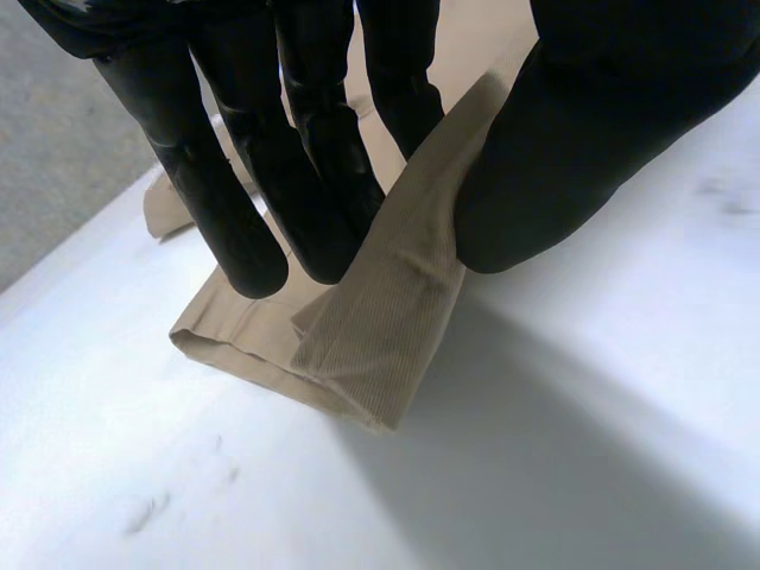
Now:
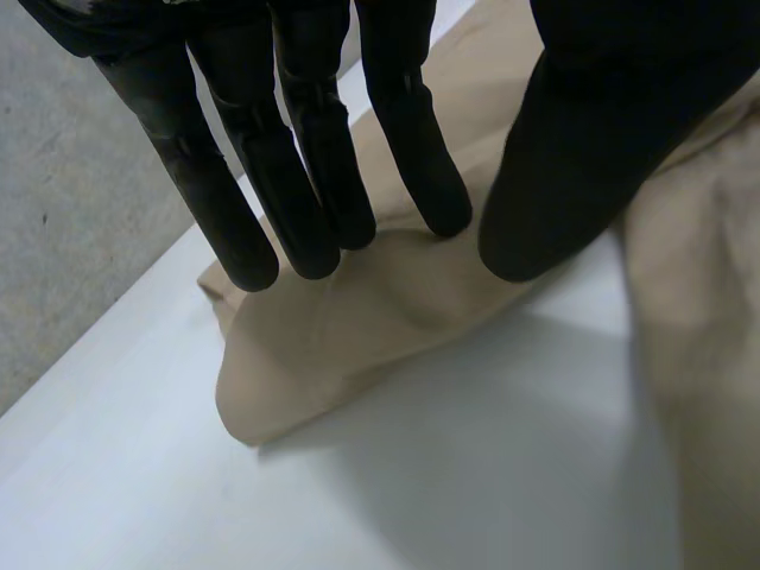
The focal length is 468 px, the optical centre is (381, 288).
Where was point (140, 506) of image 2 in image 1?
[135, 290]
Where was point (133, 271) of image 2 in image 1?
[151, 159]
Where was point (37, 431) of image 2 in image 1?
[81, 256]
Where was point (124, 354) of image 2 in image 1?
[137, 216]
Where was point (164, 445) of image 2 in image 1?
[151, 265]
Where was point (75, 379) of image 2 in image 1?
[106, 228]
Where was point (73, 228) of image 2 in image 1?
[109, 121]
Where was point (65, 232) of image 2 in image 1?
[104, 123]
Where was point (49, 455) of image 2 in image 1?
[89, 269]
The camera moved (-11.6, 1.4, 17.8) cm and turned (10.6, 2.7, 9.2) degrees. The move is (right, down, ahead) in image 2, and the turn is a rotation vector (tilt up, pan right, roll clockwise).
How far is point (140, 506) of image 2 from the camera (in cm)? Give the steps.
Match in image 1: (135, 290)
Lens distortion: small
With the camera's turn undone = (135, 290) rotated by (-10.6, -2.7, -9.2) degrees = (110, 422)
Parallax in y = 422 - 506 = -84 px
Pixels from centre = 422 - 288 = 134 px
Depth = (focal length · move down - pixels from centre · move ahead) / parallax = (468 · 1.4 - 134 · 17.8) / (-84) = (655.2 - 2385.2) / (-84) = -1730 / (-84) = 20.6 cm
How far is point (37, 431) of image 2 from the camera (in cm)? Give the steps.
Match in image 1: (81, 256)
Lens distortion: small
With the camera's turn undone = (81, 256) rotated by (-10.6, -2.7, -9.2) degrees = (50, 396)
Parallax in y = 396 - 431 = -35 px
Pixels from centre = 396 - 288 = 108 px
Depth = (focal length · move down - pixels from centre · move ahead) / parallax = (468 · 1.4 - 108 · 17.8) / (-35) = (655.2 - 1922.4) / (-35) = -1267.2 / (-35) = 36.2 cm
